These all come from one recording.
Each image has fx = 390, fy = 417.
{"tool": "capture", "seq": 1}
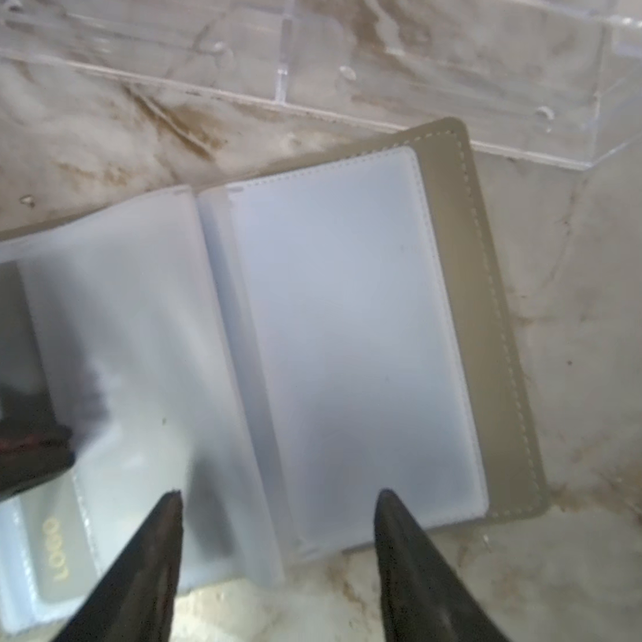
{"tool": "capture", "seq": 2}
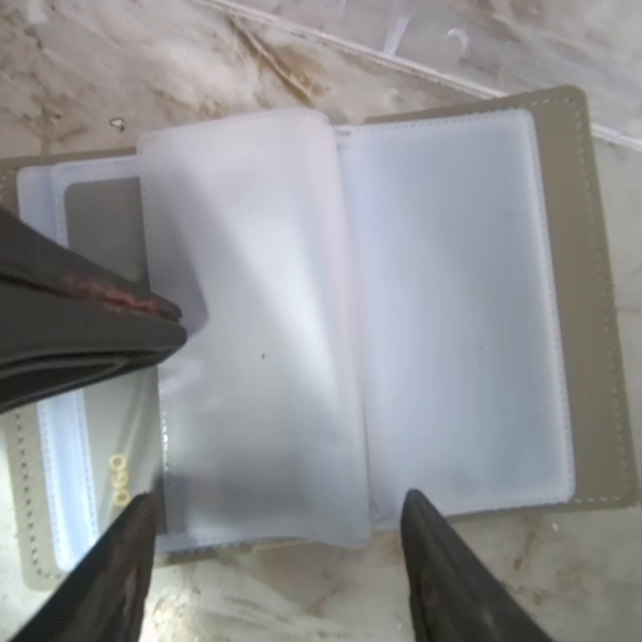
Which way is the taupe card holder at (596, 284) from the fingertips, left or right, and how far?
right: 3.6 inches
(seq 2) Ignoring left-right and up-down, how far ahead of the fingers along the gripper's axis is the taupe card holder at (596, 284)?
approximately 1.6 inches
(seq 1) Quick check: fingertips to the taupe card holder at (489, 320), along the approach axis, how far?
approximately 1.5 inches
